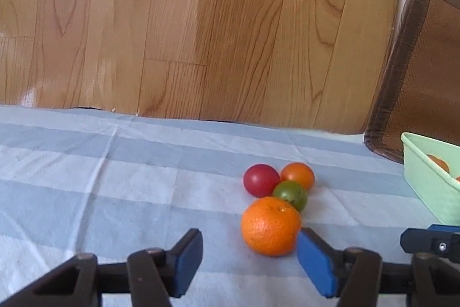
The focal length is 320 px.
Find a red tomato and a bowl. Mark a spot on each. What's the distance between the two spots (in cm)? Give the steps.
Red tomato: at (260, 180), depth: about 25.7 cm
Bowl: at (454, 201), depth: about 26.3 cm
Gap in the image plane: about 19.3 cm
Depth gap = 26.3 - 25.7 = 0.6 cm
Straight-line distance = sqrt(gap in the image plane^2 + depth gap^2) = sqrt(19.3^2 + 0.6^2) = 19.3 cm
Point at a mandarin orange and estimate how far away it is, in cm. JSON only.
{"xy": [271, 226], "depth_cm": 19.2}
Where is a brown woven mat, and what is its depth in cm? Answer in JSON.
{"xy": [445, 75], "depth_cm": 45.9}
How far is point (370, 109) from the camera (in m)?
0.485
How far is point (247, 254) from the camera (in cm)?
19.9
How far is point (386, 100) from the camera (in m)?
0.470
